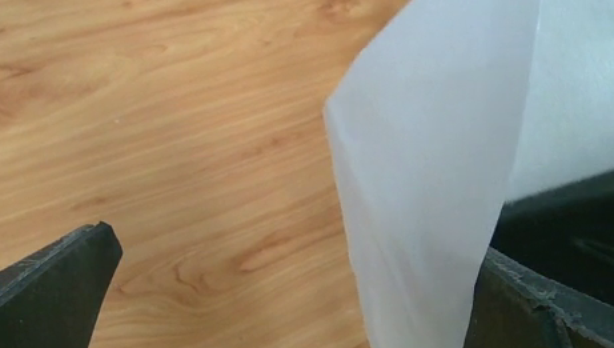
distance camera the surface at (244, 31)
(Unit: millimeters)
Estimated at 504 mm.
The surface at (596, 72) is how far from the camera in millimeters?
124 mm, roughly.
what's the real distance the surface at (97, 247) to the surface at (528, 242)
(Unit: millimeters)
Roughly 104 mm in a straight line.
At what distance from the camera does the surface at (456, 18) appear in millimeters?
That's 132 mm.
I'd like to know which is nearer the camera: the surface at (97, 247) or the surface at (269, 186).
That's the surface at (97, 247).
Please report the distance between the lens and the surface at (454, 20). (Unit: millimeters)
Around 132 mm.
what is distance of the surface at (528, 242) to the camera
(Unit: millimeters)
139 mm from the camera.
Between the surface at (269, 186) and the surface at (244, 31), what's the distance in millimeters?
Approximately 147 mm.
